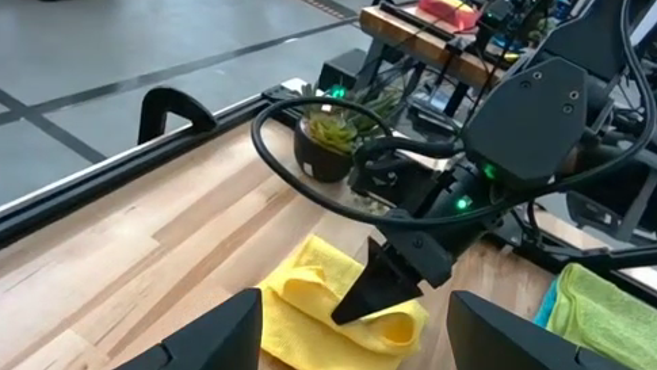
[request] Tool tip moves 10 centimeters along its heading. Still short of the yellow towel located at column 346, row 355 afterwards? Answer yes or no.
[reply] yes
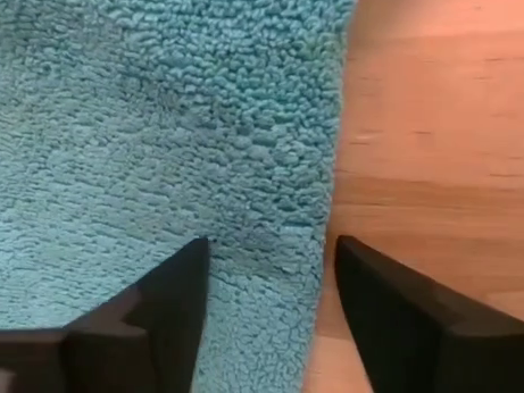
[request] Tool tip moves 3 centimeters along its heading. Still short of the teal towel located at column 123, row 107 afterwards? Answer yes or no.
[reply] no
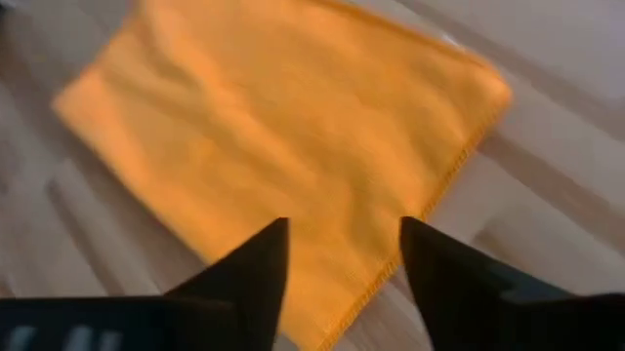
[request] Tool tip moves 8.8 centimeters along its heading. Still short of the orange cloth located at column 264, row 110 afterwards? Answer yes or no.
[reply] yes
